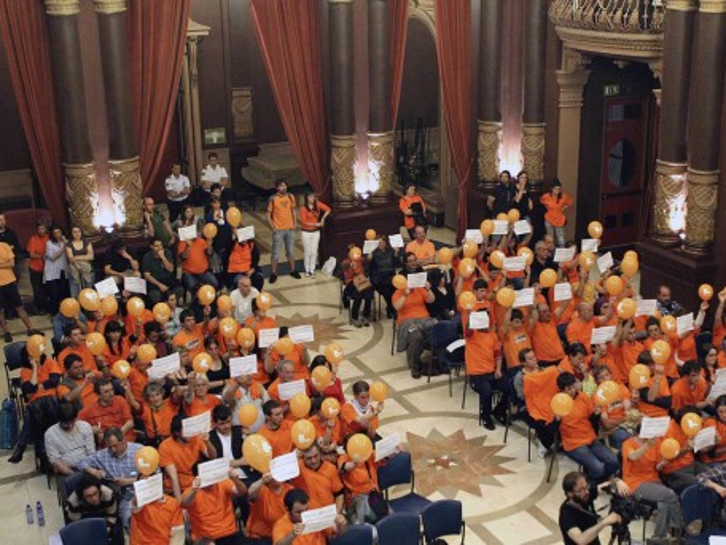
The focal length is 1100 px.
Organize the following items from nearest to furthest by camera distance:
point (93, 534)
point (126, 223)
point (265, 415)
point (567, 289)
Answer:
point (93, 534) → point (265, 415) → point (567, 289) → point (126, 223)

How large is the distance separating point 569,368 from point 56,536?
17.7 ft

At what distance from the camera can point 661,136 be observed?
1563 cm

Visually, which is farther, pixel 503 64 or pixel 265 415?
pixel 503 64

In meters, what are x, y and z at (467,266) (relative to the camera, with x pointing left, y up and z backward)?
(-1.28, 0.07, -13.42)

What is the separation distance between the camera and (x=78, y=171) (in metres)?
16.1

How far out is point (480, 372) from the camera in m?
12.4

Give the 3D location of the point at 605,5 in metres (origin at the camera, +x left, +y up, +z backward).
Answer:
(-3.67, 4.03, -16.42)

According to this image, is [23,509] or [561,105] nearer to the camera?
[23,509]

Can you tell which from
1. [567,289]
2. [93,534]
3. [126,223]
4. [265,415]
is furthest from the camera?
[126,223]

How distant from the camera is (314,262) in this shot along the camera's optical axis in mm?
17879

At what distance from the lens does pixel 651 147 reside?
18846 millimetres

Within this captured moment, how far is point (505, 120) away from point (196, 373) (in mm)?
9813

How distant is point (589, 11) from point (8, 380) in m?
9.96

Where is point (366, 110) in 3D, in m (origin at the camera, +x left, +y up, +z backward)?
(-0.07, 2.69, -18.23)

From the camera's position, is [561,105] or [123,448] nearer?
[123,448]

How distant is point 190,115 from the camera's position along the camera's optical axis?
21416 millimetres

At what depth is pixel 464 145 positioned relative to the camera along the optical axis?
18.9 meters

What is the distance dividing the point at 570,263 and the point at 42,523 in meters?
7.44

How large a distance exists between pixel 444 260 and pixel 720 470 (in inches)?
218

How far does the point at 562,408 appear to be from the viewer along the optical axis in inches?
402

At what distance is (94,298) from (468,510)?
490cm

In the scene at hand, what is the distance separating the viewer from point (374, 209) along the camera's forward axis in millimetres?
18524
